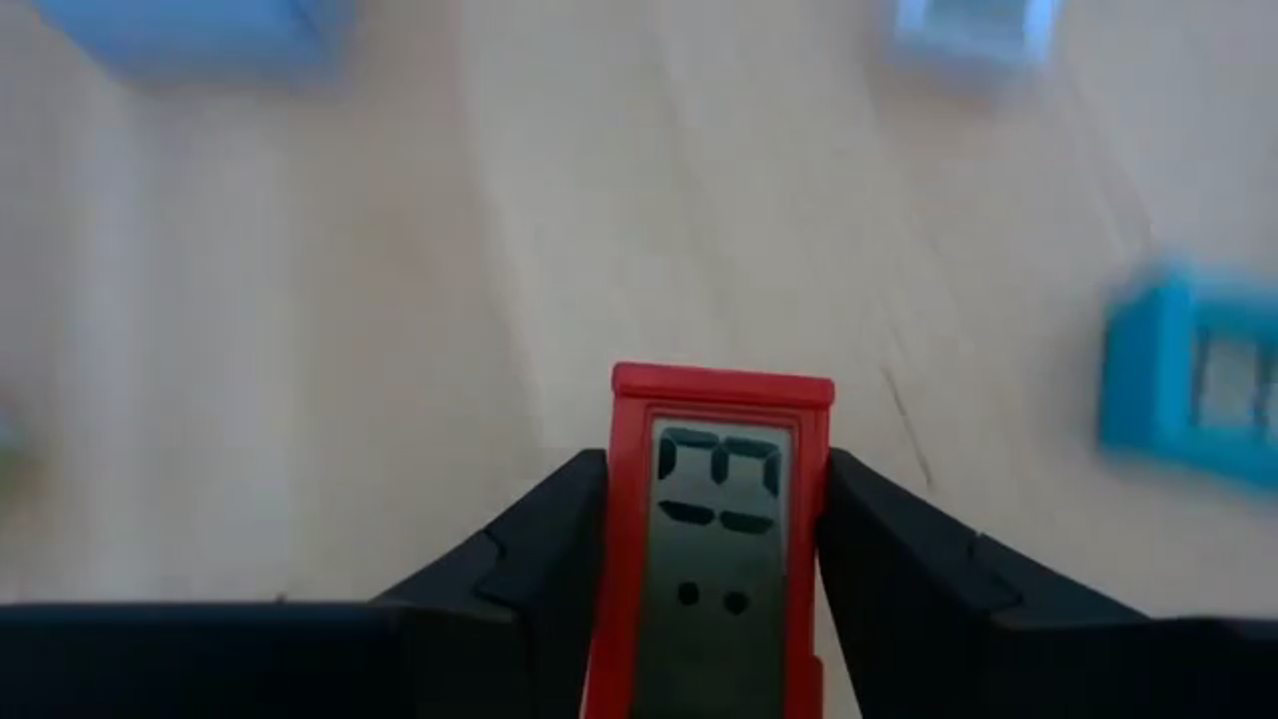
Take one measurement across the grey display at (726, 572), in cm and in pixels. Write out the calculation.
True size ≈ 2.0 cm
Endpoints: (646, 567), (783, 576)
Size in pixels = √((783 − 646)² + (576 − 567)²) = 137 px
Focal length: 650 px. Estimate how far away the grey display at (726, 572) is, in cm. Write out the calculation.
Distance from the camera = focal length × true size ÷ size in pixels = 650 × 2.0 ÷ 137 = 9.5 cm
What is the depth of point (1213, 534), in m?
0.13
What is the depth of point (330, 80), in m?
0.17
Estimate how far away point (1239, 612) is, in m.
0.13
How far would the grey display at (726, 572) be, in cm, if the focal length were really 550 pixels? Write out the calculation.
Distance from the camera = focal length × true size ÷ size in pixels = 550 × 2.0 ÷ 137 = 8.0 cm
